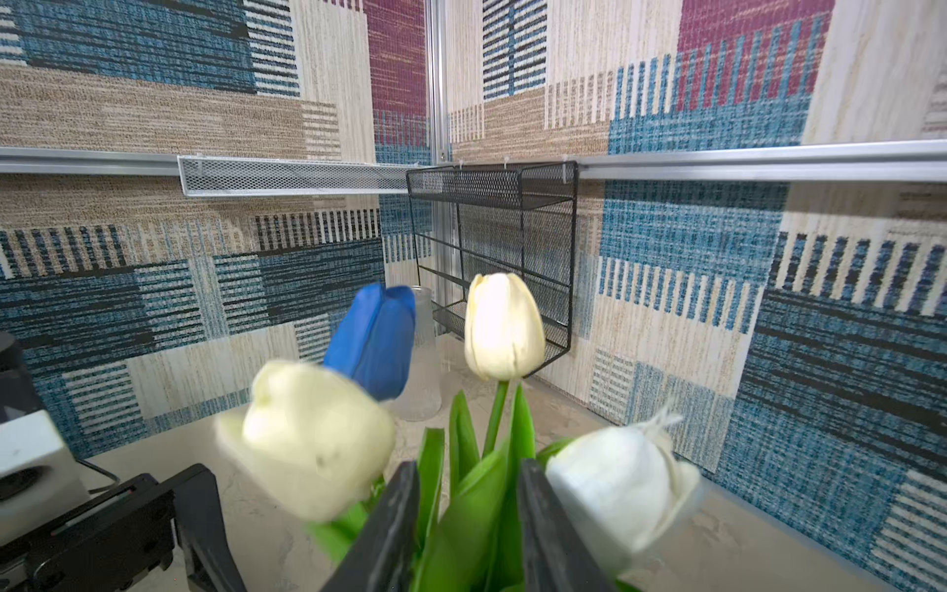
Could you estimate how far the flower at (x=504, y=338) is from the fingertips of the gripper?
approximately 56 mm
